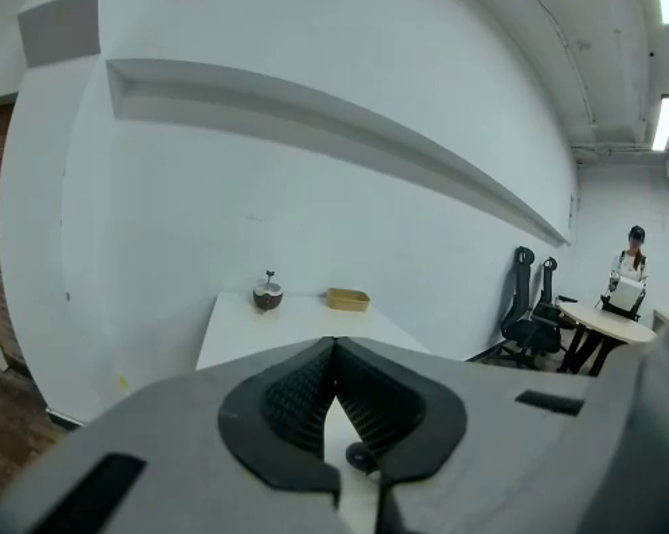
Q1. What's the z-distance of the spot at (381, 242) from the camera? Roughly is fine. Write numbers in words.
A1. ninety-two centimetres

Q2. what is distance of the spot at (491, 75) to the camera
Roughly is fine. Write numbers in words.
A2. seventy-six centimetres

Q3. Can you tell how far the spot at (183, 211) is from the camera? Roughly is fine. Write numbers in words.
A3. fifty-nine centimetres

